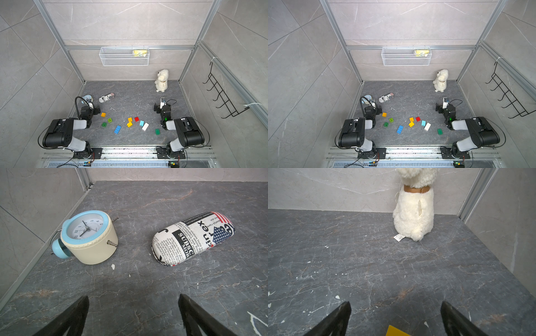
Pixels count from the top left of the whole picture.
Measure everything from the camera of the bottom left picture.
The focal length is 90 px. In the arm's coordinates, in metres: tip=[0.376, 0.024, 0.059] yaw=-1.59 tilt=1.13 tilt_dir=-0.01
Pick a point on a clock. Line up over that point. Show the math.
Clock: pixel (88, 236)
Going straight down, the gripper lands at: (135, 308)
Gap right in the image ≈ -0.071 m
Gap up in the image ≈ 0.088 m
Image right, in the arm's axes = (cos(yaw), sin(yaw)) = (cos(-1.59), sin(-1.59)) = (-0.019, -1.000)
Image up, in the arm's axes = (-sin(yaw), cos(yaw)) = (1.000, -0.019)
Move = gap right × image right + gap up × image up = -0.071 × (-0.019, -1.000) + 0.088 × (1.000, -0.019) = (0.089, 0.069) m
Goal = tip + move = (0.376, 0.024) + (0.089, 0.069) = (0.465, 0.093) m
Distance to move = √(0.089² + 0.069²) = 0.113 m
Already lined up (within 0.02 m)? 0.113 ≥ 0.02, so no
